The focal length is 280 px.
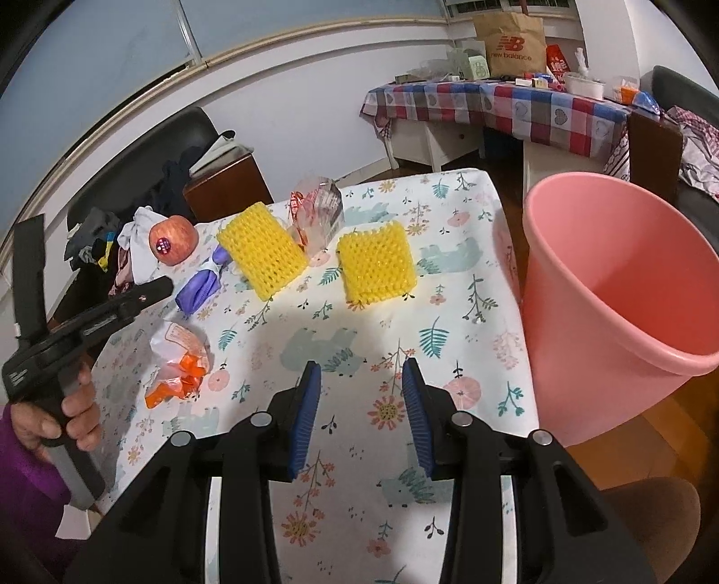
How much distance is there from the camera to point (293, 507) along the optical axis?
0.116 m

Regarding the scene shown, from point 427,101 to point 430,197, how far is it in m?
1.071

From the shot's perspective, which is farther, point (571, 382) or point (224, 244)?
point (224, 244)

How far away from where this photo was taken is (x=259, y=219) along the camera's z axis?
23.6cm

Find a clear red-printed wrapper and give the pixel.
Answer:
(317, 216)

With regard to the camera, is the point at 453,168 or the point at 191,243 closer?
the point at 191,243

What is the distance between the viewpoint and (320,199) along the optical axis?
249mm

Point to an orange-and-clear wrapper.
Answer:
(180, 364)

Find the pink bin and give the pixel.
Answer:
(629, 351)

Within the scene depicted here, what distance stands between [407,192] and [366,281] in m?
0.147

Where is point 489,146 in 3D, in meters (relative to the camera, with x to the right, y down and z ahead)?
(0.786, -0.909, 1.379)

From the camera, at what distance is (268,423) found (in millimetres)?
75

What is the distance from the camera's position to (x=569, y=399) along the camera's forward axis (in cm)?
16.0

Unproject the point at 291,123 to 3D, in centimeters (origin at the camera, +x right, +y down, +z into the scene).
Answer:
(-35.0, -87.4, 118.1)

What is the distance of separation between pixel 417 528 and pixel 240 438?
0.318 ft

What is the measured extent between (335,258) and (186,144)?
101.0cm

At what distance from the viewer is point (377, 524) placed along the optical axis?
0.333 feet

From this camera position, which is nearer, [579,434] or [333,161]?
[579,434]

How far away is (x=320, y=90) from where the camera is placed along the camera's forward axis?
1.136 meters

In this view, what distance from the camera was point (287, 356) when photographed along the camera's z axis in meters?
0.196
